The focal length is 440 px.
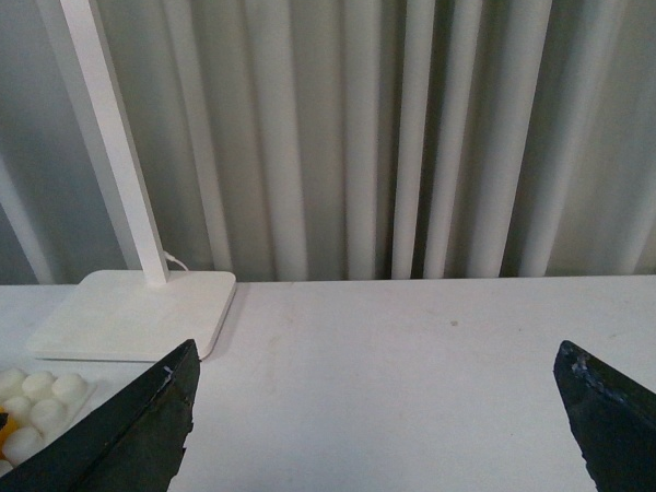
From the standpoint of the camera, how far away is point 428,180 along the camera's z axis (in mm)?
585

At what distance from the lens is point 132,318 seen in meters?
0.508

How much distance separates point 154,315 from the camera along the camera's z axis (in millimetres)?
511

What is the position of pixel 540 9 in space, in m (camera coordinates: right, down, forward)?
(0.217, -0.242, 0.442)

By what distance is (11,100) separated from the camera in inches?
21.78

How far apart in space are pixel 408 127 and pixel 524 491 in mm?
391

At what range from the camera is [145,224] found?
1.690 ft

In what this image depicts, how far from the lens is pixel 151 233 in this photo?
0.522 metres

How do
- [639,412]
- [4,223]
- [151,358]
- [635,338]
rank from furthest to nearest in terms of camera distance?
[4,223] → [635,338] → [151,358] → [639,412]

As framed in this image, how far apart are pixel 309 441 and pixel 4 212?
1.796 ft

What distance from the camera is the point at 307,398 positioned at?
423mm

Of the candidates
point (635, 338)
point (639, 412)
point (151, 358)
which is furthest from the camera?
point (635, 338)

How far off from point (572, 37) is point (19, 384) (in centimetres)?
67.3

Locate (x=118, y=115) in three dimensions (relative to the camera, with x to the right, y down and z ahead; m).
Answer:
(-0.213, -0.133, 0.445)

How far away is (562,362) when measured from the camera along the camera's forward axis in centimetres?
9.6

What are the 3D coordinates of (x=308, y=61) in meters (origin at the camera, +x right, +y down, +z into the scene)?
(-0.023, -0.217, 0.516)

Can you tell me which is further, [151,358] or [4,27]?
[4,27]

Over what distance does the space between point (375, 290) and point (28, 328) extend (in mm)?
435

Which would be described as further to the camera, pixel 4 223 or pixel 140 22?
pixel 4 223

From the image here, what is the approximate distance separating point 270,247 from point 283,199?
0.095m

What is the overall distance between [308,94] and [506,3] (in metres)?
0.238

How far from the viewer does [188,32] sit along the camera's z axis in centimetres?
48.6

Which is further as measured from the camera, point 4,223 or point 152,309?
point 4,223
